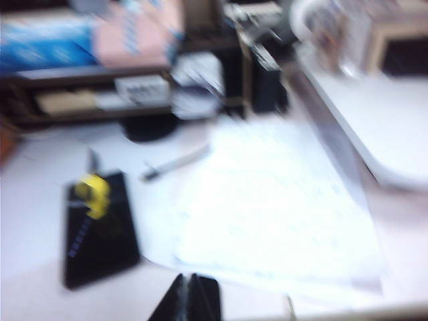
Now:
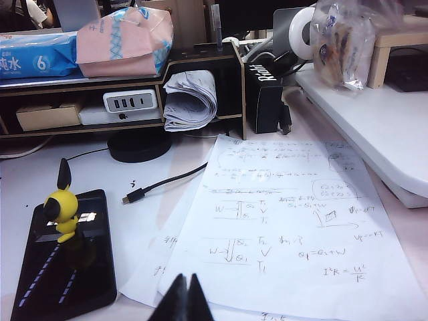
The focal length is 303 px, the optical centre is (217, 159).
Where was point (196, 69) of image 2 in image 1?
[203, 56]
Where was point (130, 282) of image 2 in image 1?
[151, 249]
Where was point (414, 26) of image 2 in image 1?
[409, 13]
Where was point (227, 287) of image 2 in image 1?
[229, 252]
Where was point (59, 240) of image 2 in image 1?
[92, 216]
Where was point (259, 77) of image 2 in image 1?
[260, 62]
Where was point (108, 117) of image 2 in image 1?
[125, 104]
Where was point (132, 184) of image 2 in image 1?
[146, 164]
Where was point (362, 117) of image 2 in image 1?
[352, 104]
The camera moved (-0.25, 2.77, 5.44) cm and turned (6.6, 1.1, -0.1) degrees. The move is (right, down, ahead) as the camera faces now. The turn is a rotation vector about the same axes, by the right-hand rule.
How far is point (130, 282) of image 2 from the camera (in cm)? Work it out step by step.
Same point in image 1: (151, 249)
Lens distortion: small
Corrected for the turn = (151, 249) rotated by (-6.6, -1.1, 0.1) degrees = (142, 289)
Parallax in x = 142 − 130 = 12 px
Pixels from centre = 142 − 217 = -75 px
Depth = (focal length × move right − pixels from centre × move ahead) / parallax = (303 × (-0.25) − (-75) × 5.44) / 12 = (-75.75 − (-408)) / 12 = 332.25 / 12 = 27.7 cm
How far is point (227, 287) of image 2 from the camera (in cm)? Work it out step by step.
Same point in image 1: (229, 252)
Lens distortion: small
Corrected for the turn = (229, 252) rotated by (-6.6, -1.1, 0.1) degrees = (223, 292)
Parallax in y = 292 − 287 = 5 px, too small to triangulate
Depth by eye ≈ 25.9 cm
